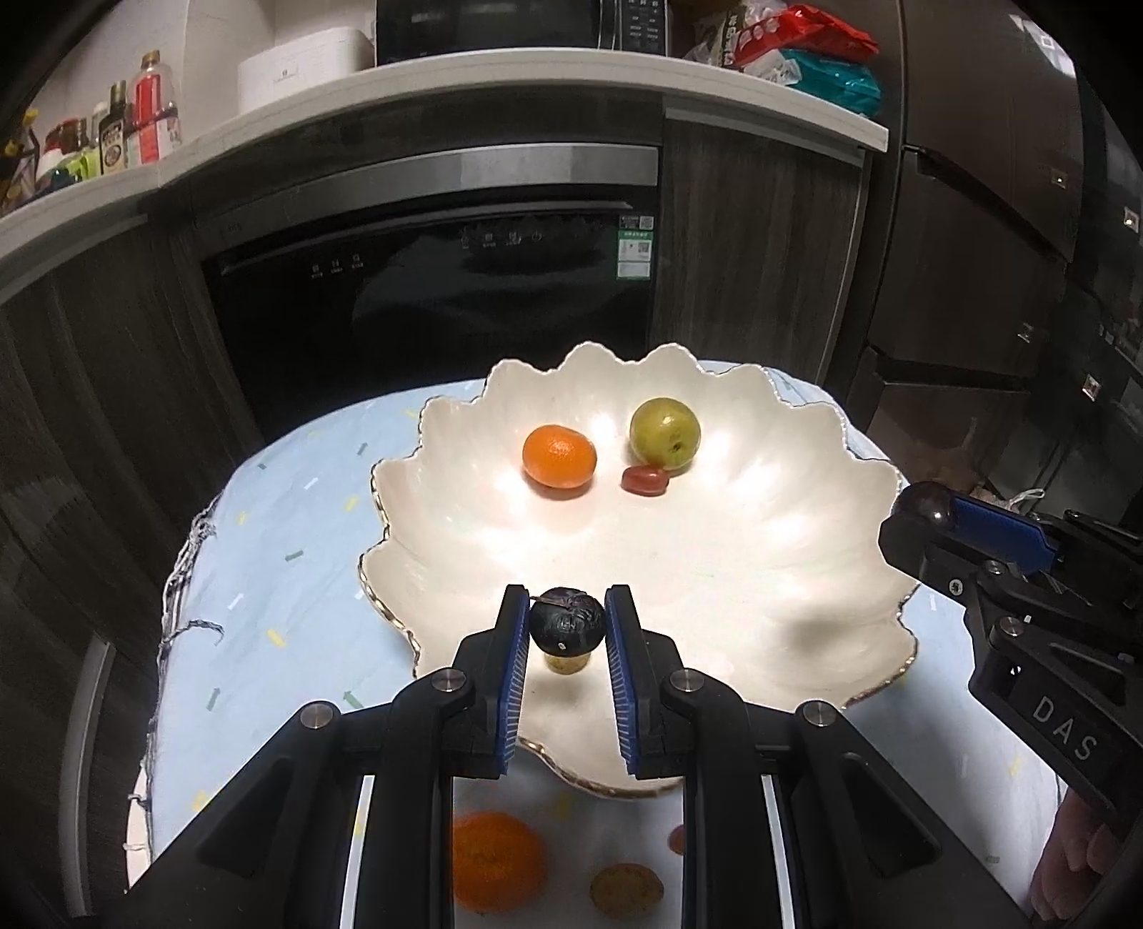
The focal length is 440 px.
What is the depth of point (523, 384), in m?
0.293
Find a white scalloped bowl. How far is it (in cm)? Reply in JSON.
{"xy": [756, 562], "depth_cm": 23.9}
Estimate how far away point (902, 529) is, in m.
0.112
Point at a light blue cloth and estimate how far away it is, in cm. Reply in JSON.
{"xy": [295, 520], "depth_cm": 27.0}
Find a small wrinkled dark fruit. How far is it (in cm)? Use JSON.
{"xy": [644, 479], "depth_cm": 27.5}
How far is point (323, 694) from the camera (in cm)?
18.3
